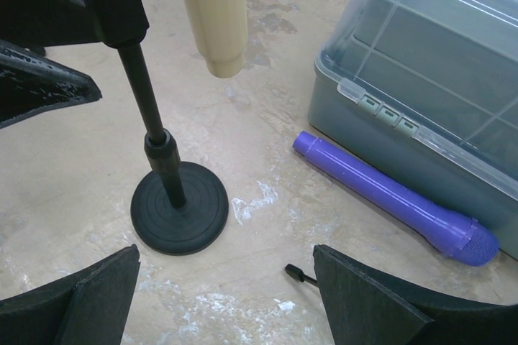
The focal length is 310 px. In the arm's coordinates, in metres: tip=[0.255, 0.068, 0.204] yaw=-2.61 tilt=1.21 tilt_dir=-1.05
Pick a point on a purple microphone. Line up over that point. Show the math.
Purple microphone: at (461, 238)
Where the gripper would land: (222, 297)
Error right in the image ≈ 0.238 m
Error up in the image ≈ 0.047 m
Image right, in the arm's axes = (cos(yaw), sin(yaw)) = (cos(-2.61), sin(-2.61)) = (-0.862, -0.507)
Image up, in the arm's axes = (-sin(yaw), cos(yaw)) = (0.507, -0.862)
Move = error right × image right + error up × image up = 0.238 × (-0.862, -0.507) + 0.047 × (0.507, -0.862) = (-0.181, -0.161) m
New position = tip + move = (0.255, 0.068) + (-0.181, -0.161) = (0.074, -0.093) m
Distance to move = √((-0.181)² + (-0.161)²) = 0.242 m
Lined up before the move (within 0.02 m)? 0.242 ≥ 0.02, so no
